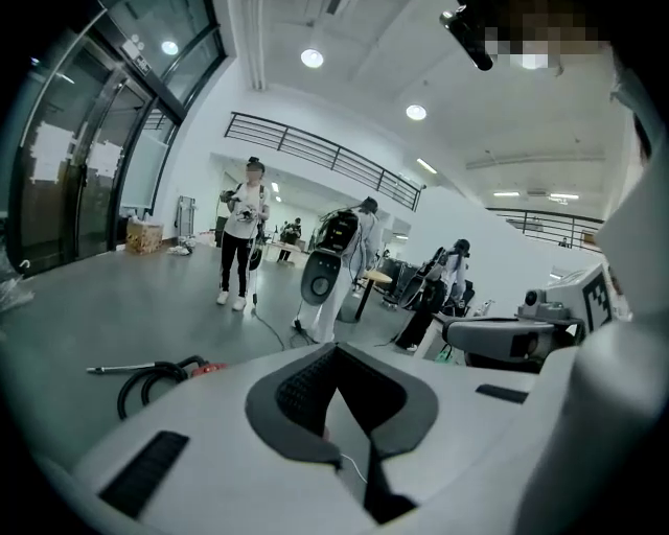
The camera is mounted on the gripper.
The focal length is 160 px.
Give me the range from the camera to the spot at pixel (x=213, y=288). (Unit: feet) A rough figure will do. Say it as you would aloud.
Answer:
six feet
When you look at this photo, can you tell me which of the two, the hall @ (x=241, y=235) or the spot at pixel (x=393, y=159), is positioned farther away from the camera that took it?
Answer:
the spot at pixel (x=393, y=159)
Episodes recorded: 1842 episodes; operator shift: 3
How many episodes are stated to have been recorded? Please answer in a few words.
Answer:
1842 episodes
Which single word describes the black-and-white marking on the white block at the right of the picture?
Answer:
Checkered
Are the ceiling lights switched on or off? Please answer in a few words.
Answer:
They are switched on.
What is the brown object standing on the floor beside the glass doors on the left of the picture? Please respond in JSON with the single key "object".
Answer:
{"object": "cardboard box"}
